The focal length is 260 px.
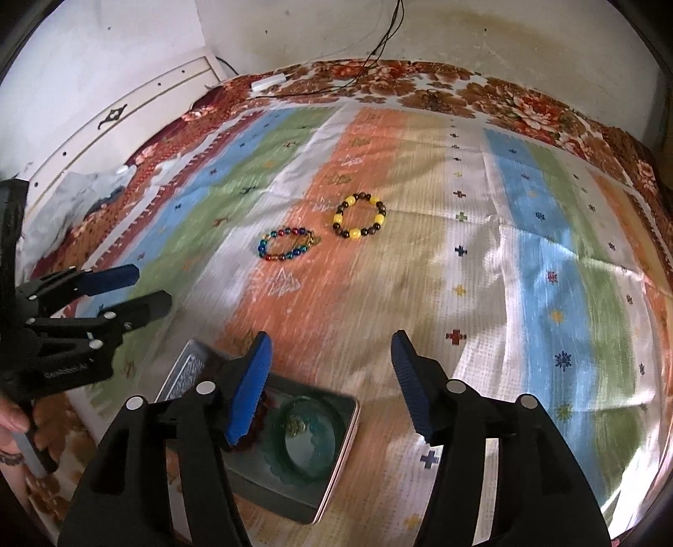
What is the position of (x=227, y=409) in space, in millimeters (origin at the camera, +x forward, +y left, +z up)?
(68, 34, -42)

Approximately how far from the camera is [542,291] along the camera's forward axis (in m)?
0.239

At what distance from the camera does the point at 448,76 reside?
0.622 metres

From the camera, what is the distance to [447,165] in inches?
15.26

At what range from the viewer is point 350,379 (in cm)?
21.3

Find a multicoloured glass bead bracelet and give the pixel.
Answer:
(287, 244)

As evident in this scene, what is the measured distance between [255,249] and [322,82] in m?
0.759

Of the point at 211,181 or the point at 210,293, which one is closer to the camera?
the point at 210,293

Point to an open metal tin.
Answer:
(336, 454)

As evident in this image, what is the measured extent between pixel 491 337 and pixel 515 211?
0.723 ft

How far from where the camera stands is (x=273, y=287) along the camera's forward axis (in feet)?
0.923

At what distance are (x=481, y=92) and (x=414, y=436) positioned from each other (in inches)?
36.39

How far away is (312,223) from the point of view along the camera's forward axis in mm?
336

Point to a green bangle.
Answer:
[309,438]

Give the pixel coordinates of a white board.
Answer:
(125, 122)

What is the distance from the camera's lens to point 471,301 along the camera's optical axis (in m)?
0.242

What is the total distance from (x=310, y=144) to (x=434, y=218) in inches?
12.01

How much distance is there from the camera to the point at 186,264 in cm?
31.0

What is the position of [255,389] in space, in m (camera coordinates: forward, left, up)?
(0.091, 0.031, -0.044)

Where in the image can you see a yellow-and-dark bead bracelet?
[360,216]

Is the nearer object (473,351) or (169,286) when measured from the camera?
(473,351)

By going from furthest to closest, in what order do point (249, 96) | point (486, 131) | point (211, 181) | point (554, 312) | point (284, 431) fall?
point (249, 96) > point (486, 131) > point (211, 181) > point (554, 312) > point (284, 431)
